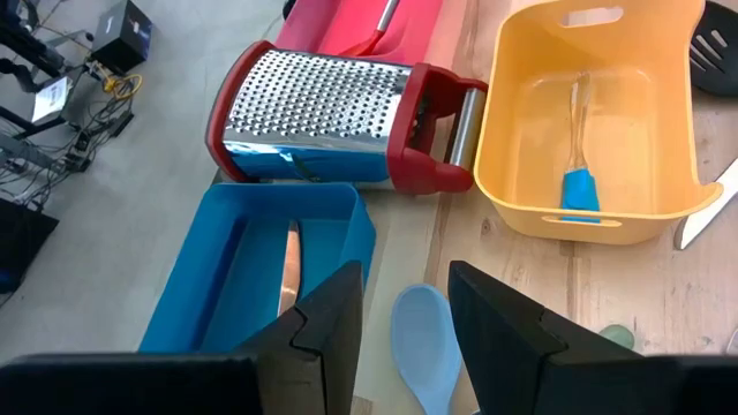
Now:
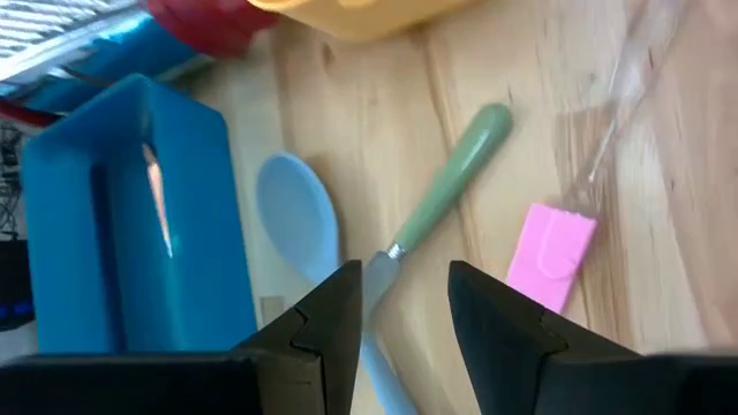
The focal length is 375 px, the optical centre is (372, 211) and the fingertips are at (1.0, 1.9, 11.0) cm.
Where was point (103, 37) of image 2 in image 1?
[345, 151]
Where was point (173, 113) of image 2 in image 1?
[357, 218]
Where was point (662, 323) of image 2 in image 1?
out of view
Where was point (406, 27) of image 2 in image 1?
[564, 240]
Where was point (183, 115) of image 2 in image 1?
[361, 223]
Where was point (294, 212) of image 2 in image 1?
[422, 338]
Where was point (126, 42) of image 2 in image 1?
[353, 158]
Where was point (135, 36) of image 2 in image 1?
[362, 158]
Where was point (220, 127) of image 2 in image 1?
[373, 238]
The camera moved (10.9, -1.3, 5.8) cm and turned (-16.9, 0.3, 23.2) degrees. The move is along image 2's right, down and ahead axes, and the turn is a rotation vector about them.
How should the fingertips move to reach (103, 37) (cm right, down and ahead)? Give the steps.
Match in image 1: (345, 151)
Lens distortion: small
With the camera's turn undone = (345, 151) rotated by (16.9, -0.3, -23.2) degrees = (294, 50)
Disparity in x = 294 − 103 = 191 px
Pixels from centre = 294 − 372 = -78 px
Depth = (focal length × move right − pixels from centre × move ahead) / disparity = (375 × 10.9 − (-78) × 5.8) / 191 = (4087.5 − (-452.4)) / 191 = 4539.9 / 191 = 23.8 cm
Right of the camera ≈ -17.3 cm
Down from the camera ≈ -11.2 cm
From the fingertips = (right, down, depth) − fingertips = (-17.3, -11.2, 23.8) − (1.0, 1.9, 11.0) = (-18.3, -13.1, 12.8) cm
Would closing now pinch that exact spot? no
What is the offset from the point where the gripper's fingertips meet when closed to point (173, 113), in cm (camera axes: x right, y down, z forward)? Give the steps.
Match in image 1: (357, 218)
Lens distortion: small
With the camera's turn undone = (357, 218) rotated by (16.9, -0.3, -23.2) degrees = (336, 114)
Disparity in x = 336 − 173 = 163 px
Pixels from centre = 336 − 372 = -36 px
Depth = (focal length × move right − pixels from centre × move ahead) / disparity = (375 × 10.9 − (-36) × 5.8) / 163 = (4087.5 − (-208.8)) / 163 = 4296.3 / 163 = 26.4 cm
Right of the camera = (x − centre x) × depth / focal length = (173 − 372) × 26.4 / 375 = -14.0 cm
Down from the camera = (y − centre y) × depth / focal length = (113 − 211) × 26.4 / 375 = -6.9 cm
From the fingertips = (right, down, depth) − fingertips = (-14.0, -6.9, 26.4) − (1.0, 1.9, 11.0) = (-15.0, -8.8, 15.4) cm
Would closing now pinch that exact spot? no
